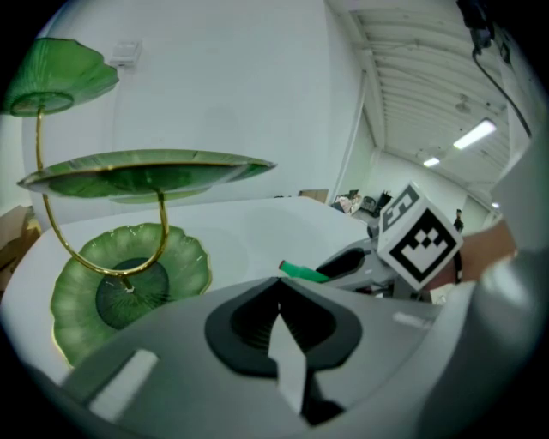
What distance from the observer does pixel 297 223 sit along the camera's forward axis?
424 millimetres

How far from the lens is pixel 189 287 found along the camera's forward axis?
0.135 metres

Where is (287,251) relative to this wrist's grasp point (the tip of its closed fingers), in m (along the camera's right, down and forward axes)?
(0.019, 0.028, 0.178)

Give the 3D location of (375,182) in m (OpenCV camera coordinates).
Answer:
(3.730, -1.267, 4.088)

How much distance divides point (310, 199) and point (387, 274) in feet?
2.113

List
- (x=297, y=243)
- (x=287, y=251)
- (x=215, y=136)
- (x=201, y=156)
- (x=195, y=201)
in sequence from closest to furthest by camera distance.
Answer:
(x=201, y=156) → (x=287, y=251) → (x=297, y=243) → (x=215, y=136) → (x=195, y=201)

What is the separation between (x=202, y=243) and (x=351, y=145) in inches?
71.90

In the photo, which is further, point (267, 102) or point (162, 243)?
point (267, 102)

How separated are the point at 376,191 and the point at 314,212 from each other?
204.05 inches

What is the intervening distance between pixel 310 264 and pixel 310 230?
15.3cm

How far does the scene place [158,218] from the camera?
0.278 metres

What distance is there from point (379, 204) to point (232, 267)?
18.323 feet

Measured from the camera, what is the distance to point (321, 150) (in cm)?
99.5

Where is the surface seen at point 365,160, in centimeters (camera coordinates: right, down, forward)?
(266.3, -163.6, 321.7)

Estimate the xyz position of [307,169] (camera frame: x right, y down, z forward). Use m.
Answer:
(0.248, -0.366, 0.968)

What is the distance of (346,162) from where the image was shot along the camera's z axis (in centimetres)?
145.9

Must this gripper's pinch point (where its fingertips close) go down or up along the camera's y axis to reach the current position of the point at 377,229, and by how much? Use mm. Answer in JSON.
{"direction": "up", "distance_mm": 37}

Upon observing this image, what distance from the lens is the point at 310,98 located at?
0.651 m

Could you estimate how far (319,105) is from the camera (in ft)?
2.412

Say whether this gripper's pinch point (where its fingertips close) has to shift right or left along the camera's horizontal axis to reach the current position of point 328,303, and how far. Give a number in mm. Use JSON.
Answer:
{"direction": "right", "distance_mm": 20}

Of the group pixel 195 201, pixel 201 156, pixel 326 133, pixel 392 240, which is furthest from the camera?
pixel 326 133

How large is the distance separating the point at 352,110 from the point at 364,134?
5.782 feet

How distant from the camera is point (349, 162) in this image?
89.79 inches

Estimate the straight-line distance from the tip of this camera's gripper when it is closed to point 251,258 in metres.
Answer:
0.151

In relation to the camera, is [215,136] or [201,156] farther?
[215,136]

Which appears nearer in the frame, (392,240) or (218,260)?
(392,240)

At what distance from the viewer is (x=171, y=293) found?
130mm
